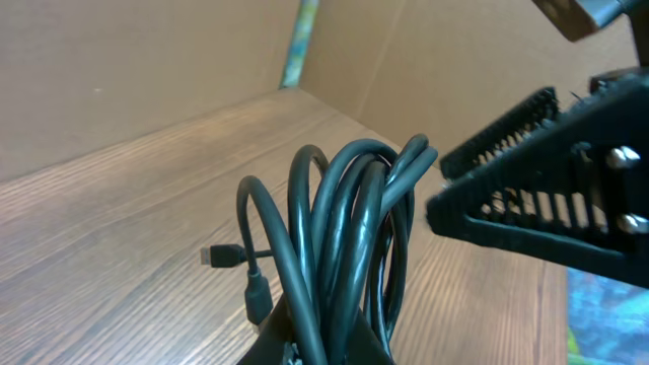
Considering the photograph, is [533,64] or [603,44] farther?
[533,64]

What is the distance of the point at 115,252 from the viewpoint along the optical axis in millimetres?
431

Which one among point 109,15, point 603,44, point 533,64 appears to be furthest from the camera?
point 533,64

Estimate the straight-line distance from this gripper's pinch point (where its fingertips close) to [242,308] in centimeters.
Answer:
36.9

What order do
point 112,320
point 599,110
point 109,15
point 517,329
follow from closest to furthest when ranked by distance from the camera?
point 599,110, point 112,320, point 109,15, point 517,329

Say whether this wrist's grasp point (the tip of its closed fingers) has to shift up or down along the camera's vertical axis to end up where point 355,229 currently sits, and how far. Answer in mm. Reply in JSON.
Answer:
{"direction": "up", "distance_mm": 22}

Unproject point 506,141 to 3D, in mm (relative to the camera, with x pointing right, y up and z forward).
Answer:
(109, 25, 198)

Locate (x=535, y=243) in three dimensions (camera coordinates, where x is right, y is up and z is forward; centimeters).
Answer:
(7.6, -2.2, 11.8)

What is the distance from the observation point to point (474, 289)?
560mm

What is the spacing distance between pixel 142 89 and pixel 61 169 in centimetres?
17.9

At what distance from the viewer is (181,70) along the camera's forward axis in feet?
1.995

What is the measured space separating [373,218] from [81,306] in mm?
431

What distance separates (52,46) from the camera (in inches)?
16.74

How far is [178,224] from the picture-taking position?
1.616 ft

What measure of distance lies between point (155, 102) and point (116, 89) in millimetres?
80

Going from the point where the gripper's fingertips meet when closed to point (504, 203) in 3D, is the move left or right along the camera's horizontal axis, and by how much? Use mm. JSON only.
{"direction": "right", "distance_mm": 68}

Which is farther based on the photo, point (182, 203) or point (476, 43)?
point (476, 43)

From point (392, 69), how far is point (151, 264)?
0.649m

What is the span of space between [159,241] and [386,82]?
613 millimetres

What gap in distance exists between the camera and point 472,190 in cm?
12.5

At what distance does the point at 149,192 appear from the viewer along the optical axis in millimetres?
522

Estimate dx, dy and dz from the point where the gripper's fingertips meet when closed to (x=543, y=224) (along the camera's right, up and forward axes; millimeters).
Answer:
(79, 19, 23)

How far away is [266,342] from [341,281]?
2.4 centimetres

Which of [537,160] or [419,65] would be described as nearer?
[537,160]

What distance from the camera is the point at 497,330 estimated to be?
512mm

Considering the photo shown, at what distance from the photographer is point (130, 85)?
542 mm

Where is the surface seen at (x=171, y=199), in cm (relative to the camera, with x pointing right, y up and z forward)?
(-24.5, -2.6, 52.4)
